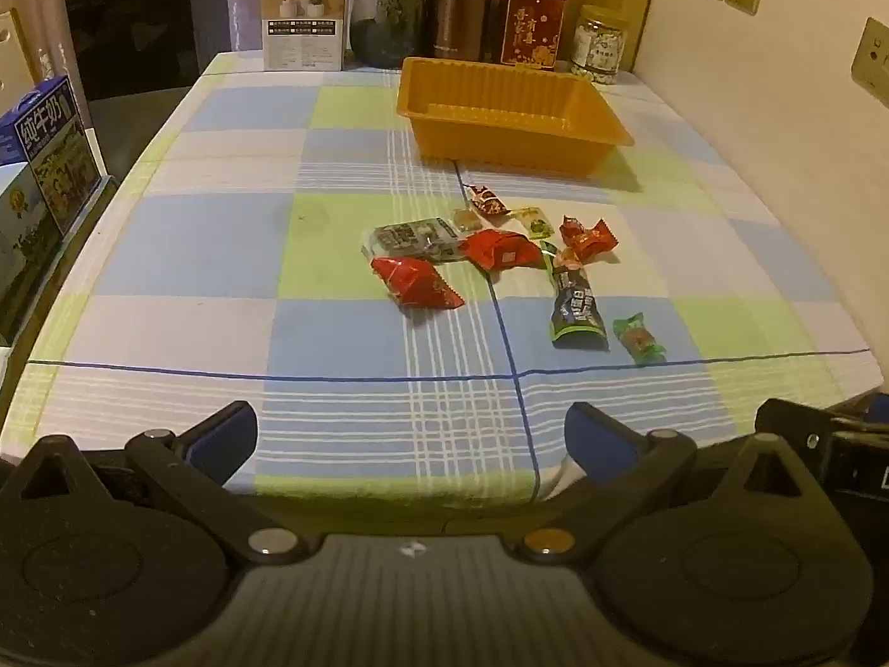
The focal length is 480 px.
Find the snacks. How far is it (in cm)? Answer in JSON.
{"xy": [488, 264], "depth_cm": 38.6}
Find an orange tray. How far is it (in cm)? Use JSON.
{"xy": [513, 112], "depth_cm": 64.0}
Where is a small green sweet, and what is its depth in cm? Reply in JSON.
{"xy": [640, 338], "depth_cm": 34.1}
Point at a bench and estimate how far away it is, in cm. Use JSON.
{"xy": [222, 245], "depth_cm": 40.1}
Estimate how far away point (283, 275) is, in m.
0.382
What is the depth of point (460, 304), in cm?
37.6
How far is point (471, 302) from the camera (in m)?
0.379
